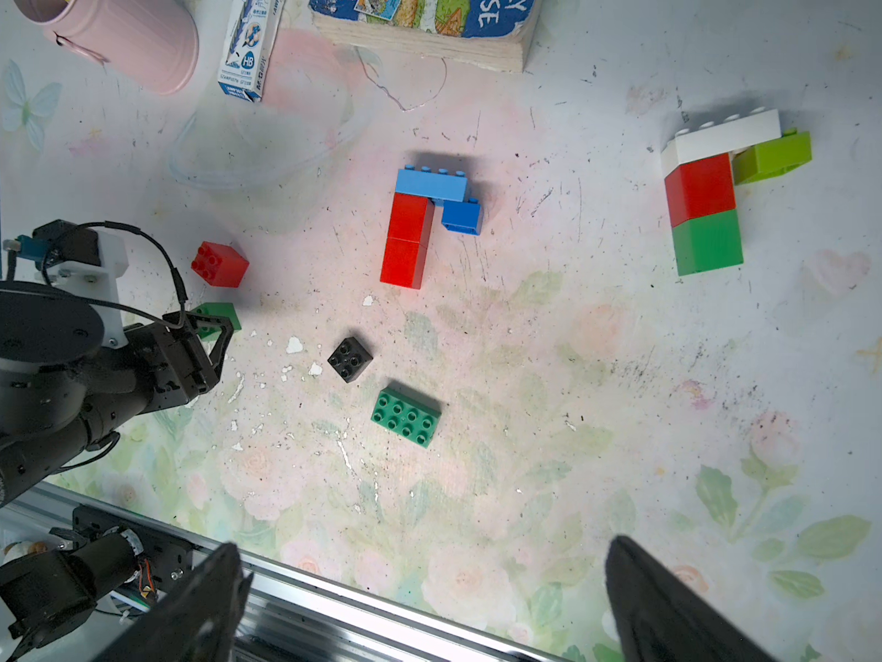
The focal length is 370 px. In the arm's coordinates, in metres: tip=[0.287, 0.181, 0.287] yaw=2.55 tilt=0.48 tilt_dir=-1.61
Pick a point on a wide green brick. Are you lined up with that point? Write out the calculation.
Wide green brick: pixel (709, 235)
Going straight down, the gripper lands at: (493, 380)
Error right in the picture ≈ 0.160 m
Error up in the picture ≈ 0.117 m
Picture right, in the arm's axes = (cos(yaw), sin(yaw)) = (cos(2.55), sin(2.55)) = (-0.830, 0.558)
Picture up, in the arm's axes = (-sin(yaw), cos(yaw)) = (-0.558, -0.830)
Move = error right × picture right + error up × picture up = 0.160 × (-0.830, 0.558) + 0.117 × (-0.558, -0.830) = (-0.198, -0.008) m
Goal = tip + move = (0.287, 0.181) + (-0.198, -0.008) = (0.089, 0.173) m
Length of the move = √((-0.198)² + (-0.008)²) = 0.198 m
Lined up (within 0.02 m)? 0.198 ≥ 0.02, so no
